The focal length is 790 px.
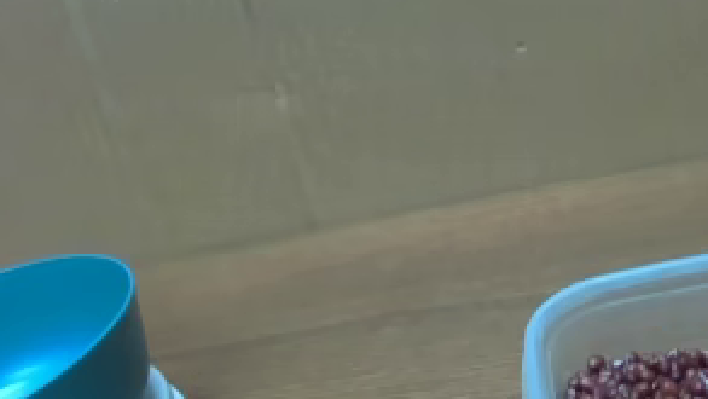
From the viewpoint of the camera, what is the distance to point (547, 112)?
588 millimetres

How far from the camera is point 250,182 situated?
65.5cm

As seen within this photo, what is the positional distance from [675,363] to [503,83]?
312 mm

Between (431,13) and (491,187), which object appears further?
(491,187)

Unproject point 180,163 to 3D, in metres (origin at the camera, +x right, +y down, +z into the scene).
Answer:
(-0.140, -0.029, 0.659)

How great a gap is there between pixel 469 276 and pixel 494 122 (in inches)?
5.54

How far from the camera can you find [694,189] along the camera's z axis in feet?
1.76

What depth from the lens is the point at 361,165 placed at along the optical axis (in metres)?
0.63

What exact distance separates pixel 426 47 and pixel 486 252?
0.16 metres

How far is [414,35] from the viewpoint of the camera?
23.00 inches

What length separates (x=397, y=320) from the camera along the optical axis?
49.1 centimetres

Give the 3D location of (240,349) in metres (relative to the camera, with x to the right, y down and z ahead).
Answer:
(-0.072, 0.097, 0.515)

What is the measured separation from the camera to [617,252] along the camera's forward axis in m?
0.49

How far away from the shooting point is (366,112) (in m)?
0.61

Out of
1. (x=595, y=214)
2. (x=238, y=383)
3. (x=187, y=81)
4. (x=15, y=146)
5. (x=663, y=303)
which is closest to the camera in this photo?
(x=663, y=303)

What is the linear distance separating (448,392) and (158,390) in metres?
0.15

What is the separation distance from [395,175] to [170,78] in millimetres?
192

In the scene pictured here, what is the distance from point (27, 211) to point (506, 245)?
0.42 metres

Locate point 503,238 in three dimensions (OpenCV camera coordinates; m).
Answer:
(0.107, 0.028, 0.552)

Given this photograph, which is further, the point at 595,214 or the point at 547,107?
the point at 547,107

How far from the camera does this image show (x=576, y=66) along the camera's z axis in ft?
1.87

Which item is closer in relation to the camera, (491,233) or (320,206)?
(491,233)

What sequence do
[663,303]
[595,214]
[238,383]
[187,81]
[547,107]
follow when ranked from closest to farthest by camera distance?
[663,303], [238,383], [595,214], [547,107], [187,81]
